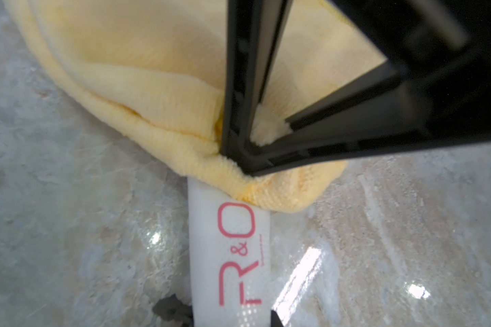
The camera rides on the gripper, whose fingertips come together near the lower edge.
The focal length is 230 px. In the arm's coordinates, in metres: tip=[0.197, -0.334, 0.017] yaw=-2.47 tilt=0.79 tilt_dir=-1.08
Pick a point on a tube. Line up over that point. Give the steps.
Tube: at (229, 258)
Where the gripper would land: (233, 317)
Error right in the picture ≈ -0.006 m
Error up in the picture ≈ 0.021 m
Picture right, in the arm's axes = (cos(yaw), sin(yaw)) = (cos(-2.47), sin(-2.47)) = (-0.783, -0.622)
Picture up, in the arm's axes = (-sin(yaw), cos(yaw)) = (0.622, -0.783)
Move = error right · picture right + error up · picture up = -0.006 · (-0.783, -0.622) + 0.021 · (0.622, -0.783) = (0.018, -0.013) m
Target = tip + move = (0.197, -0.334) + (0.018, -0.013) = (0.215, -0.347) m
Distance to move = √(0.018² + (-0.013)²) = 0.022 m
Already lined up (within 0.02 m)? 0.022 ≥ 0.02, so no
